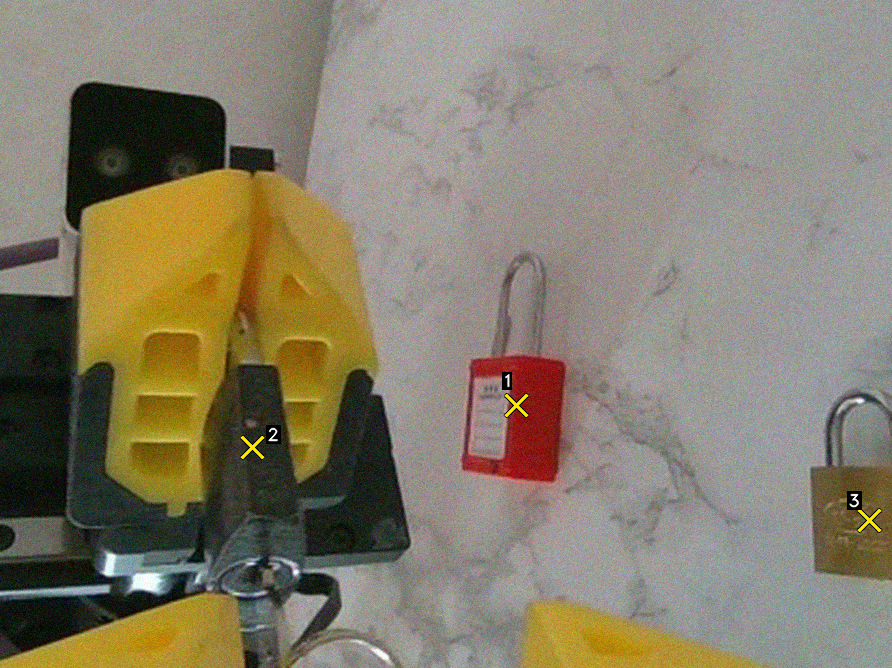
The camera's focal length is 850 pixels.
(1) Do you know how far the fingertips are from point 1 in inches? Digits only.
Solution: 8.6
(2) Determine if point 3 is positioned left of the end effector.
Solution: no
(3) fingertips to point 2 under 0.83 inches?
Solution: no
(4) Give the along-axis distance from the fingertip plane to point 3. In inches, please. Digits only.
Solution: 3.1
